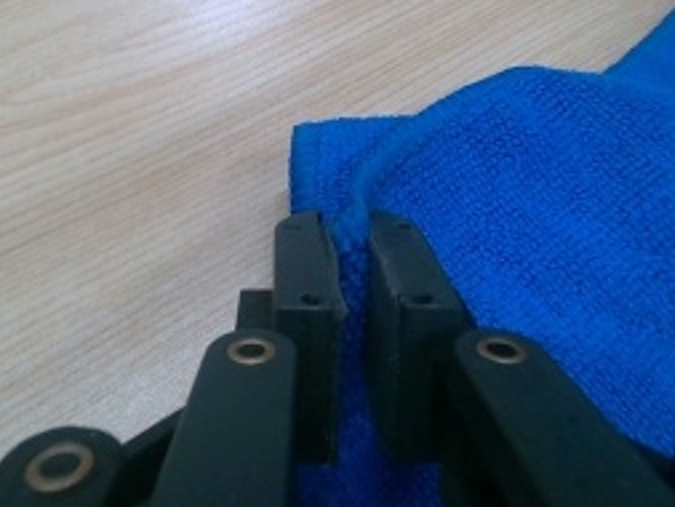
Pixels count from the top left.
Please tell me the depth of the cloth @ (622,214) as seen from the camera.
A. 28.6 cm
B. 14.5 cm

B

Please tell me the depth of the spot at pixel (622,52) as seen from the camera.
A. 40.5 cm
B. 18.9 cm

B

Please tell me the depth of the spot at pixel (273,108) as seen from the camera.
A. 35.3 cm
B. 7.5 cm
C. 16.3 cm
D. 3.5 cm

C

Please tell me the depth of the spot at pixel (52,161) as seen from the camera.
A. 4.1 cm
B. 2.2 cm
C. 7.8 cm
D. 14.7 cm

D

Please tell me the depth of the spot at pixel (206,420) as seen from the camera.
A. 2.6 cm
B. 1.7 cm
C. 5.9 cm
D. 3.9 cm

C

